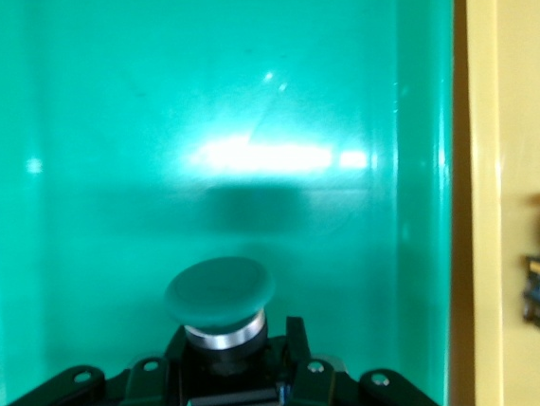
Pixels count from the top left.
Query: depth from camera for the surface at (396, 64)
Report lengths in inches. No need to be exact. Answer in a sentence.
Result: The depth of the surface at (396, 64) is 8 inches.
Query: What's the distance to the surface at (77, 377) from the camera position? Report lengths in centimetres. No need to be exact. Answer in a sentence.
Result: The surface at (77, 377) sits 11 centimetres from the camera.
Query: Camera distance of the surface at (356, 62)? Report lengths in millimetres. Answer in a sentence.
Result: Looking through the camera, the surface at (356, 62) is about 207 millimetres away.
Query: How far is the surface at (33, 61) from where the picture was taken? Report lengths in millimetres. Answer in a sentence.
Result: The camera is separated from the surface at (33, 61) by 206 millimetres.
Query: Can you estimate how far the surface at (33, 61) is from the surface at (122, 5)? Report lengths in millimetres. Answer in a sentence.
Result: The 3D distance between the surface at (122, 5) and the surface at (33, 61) comes to 60 millimetres.
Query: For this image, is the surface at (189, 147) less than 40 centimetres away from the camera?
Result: yes
